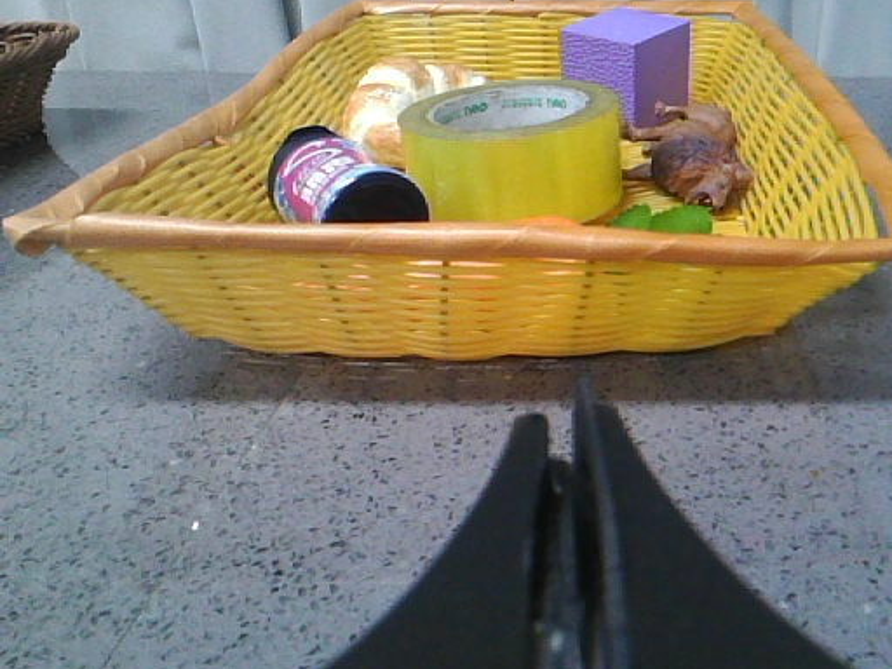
<question>If the gripper is at the image centre, which way, left or right, must it move in the image to reach the purple cube @ (626,63)?</question>
<answer>right</answer>
<question>Where should a highlight box go to cover the purple cube @ (626,63), left or right?</question>
<answer>right</answer>
